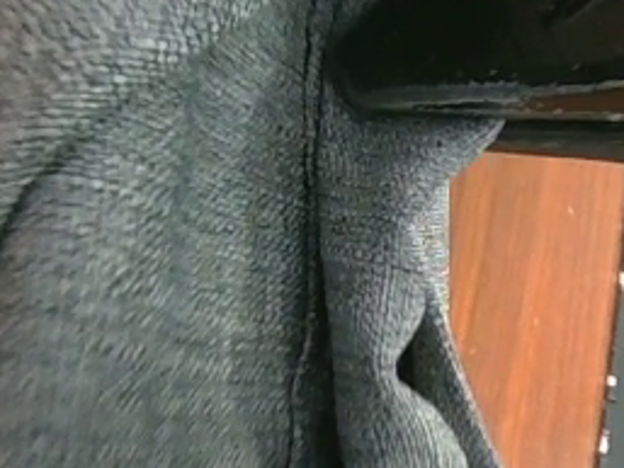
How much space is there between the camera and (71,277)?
4.06 inches

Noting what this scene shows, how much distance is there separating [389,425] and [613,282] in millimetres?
250

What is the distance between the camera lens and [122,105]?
11.0cm

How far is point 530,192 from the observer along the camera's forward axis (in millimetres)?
270

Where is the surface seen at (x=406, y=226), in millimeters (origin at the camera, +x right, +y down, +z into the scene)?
(14, -1, 142)

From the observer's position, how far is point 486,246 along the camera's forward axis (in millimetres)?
240

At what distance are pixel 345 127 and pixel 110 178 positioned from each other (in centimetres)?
4.8

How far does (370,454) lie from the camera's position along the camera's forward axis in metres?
0.134

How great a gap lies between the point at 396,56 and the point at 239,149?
2.6 cm

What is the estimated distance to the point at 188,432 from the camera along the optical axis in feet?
0.373

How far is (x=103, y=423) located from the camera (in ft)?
0.336

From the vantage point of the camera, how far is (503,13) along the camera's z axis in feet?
0.428

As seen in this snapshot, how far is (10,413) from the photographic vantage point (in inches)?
3.69

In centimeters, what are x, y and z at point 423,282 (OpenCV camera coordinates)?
(1.7, 0.7, 14.3)

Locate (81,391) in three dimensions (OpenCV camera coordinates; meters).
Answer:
(-0.023, 0.016, 0.100)

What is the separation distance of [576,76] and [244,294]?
52mm
